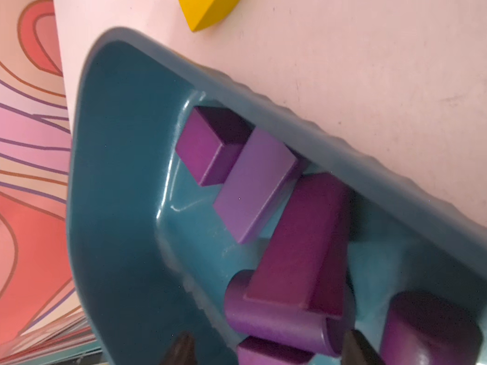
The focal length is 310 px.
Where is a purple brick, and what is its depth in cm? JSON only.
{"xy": [213, 139], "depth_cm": 16.5}
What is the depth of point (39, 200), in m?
0.390
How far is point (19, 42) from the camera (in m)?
0.389
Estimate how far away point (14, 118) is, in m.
0.377
